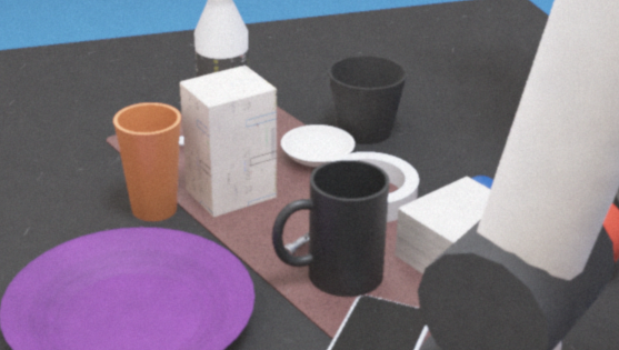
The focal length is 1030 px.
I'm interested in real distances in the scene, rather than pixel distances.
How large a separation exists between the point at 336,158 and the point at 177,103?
0.26 m

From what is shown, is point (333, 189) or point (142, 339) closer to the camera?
point (142, 339)

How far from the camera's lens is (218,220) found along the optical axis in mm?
1037

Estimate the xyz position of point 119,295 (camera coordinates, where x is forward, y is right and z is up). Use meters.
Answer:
(0.928, -0.172, -0.109)

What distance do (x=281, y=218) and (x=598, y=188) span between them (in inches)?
12.53

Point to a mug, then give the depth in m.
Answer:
[341, 228], 0.895 m

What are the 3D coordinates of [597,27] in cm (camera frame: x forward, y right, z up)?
(59.8, 16.5, 8.5)

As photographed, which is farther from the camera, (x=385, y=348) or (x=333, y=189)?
(x=333, y=189)

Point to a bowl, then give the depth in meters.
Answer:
[317, 145], 1.164 meters

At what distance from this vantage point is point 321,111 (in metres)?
1.25

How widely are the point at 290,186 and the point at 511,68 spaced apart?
1.363 feet

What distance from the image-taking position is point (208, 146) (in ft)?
3.29

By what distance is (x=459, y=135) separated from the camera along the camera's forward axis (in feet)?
3.94

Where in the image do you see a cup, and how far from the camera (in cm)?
(150,158), 99.3 cm

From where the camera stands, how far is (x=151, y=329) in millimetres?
887

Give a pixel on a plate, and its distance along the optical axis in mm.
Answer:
(127,306), 914 mm

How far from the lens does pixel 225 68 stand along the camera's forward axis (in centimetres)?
111.9

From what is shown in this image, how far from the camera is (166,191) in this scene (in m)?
1.02

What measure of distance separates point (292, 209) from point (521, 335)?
26.4cm

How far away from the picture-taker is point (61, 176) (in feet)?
3.65
